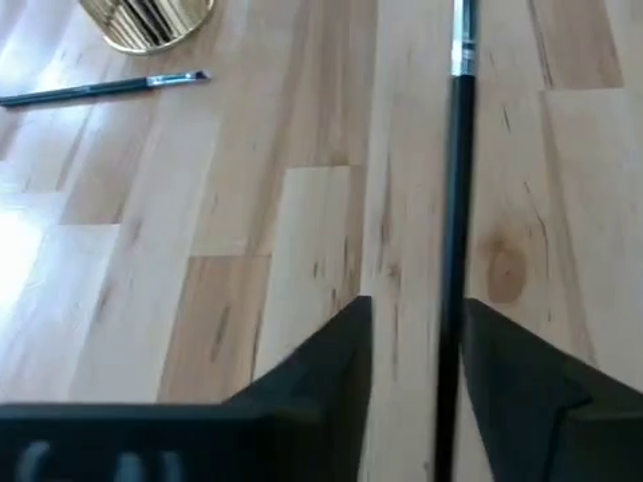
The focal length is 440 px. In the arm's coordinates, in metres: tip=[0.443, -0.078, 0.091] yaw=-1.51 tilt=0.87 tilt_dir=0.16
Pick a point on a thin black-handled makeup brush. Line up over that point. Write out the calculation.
Thin black-handled makeup brush: pixel (138, 85)
Spot straight below the gripper: (433, 384)
Gap right in the picture ≈ -0.170 m
Gap up in the picture ≈ 0.181 m
Picture right, in the arm's axes = (cos(yaw), sin(yaw)) = (cos(-1.51), sin(-1.51)) = (0.061, -0.998)
Picture up, in the arm's axes = (-sin(yaw), cos(yaw)) = (0.998, 0.061)
Move = gap right · picture right + gap up · picture up = -0.170 · (0.061, -0.998) + 0.181 · (0.998, 0.061) = (0.170, 0.181) m
Target = tip + move = (0.443, -0.078) + (0.170, 0.181) = (0.613, 0.103) m
Length of the move = √(0.170² + 0.181²) = 0.248 m
Lined up before the move (within 0.02 m)? 0.248 ≥ 0.02, so no
